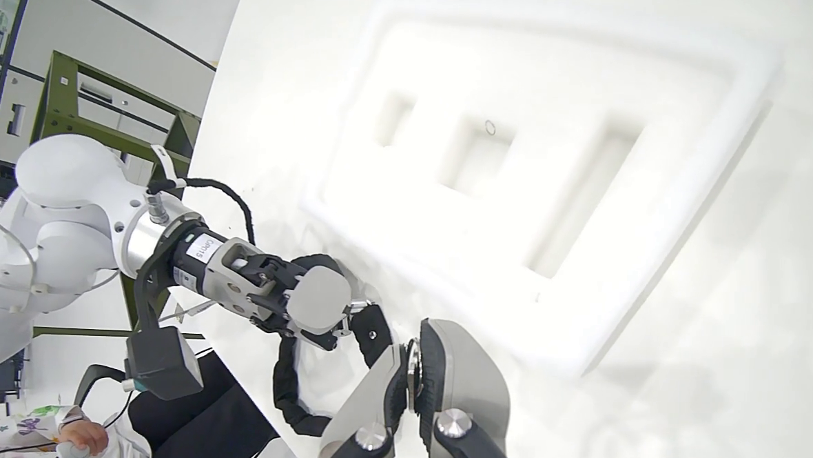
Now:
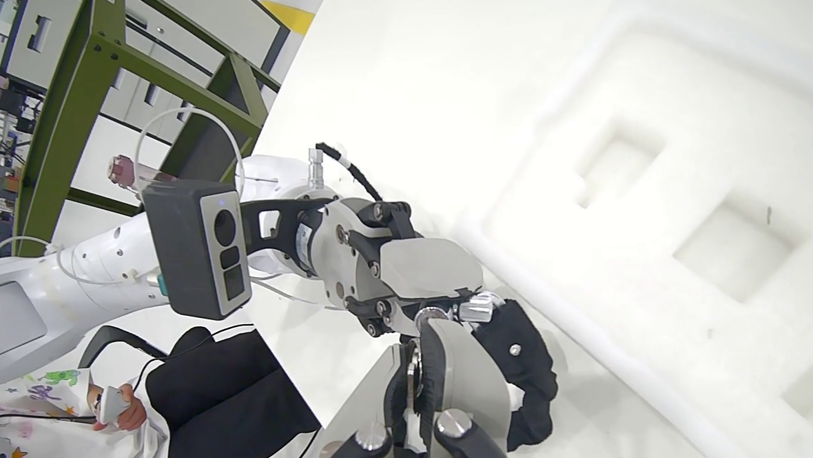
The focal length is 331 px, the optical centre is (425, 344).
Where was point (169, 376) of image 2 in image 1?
[148, 401]
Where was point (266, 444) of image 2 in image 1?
[238, 451]
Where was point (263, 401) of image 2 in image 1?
[229, 413]
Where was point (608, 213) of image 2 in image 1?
[394, 162]
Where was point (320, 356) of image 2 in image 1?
[244, 343]
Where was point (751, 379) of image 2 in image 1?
[501, 259]
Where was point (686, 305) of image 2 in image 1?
[450, 215]
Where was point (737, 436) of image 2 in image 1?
[495, 306]
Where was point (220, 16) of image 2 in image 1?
[176, 83]
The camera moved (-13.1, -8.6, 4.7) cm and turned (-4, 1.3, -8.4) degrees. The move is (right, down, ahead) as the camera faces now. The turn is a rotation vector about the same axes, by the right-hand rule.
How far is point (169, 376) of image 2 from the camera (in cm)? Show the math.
In image 1: (148, 401)
Lens distortion: too large to triangulate
Depth ≈ 71.3 cm
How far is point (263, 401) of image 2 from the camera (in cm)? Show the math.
In image 1: (229, 413)
Lens distortion: small
Without the rotation = (229, 413) rotated by (4, -1.3, 8.4) degrees = (214, 360)
Shift in x = 214 - 263 = -49 px
Pixels from centre = 214 - 425 = -211 px
Depth = (focal length · move right - pixels from centre · move ahead) / shift = (331 · (-13.1) - (-211) · 4.7) / (-49) = (-4336.1 - (-991.7)) / (-49) = -3344.4 / (-49) = 68.3 cm
